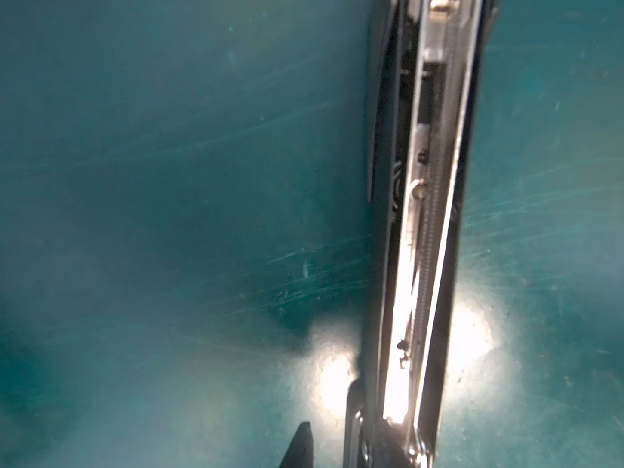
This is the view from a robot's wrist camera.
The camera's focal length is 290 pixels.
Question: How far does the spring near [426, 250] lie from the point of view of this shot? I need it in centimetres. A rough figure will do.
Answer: 9 cm

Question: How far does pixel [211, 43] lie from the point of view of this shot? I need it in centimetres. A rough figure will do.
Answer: 10 cm

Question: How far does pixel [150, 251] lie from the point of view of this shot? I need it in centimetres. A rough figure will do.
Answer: 11 cm

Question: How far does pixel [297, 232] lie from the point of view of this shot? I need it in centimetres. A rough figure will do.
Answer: 11 cm

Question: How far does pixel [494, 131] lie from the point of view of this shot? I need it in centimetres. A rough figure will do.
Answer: 10 cm

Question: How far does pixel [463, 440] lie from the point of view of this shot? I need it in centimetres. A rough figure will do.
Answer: 12 cm

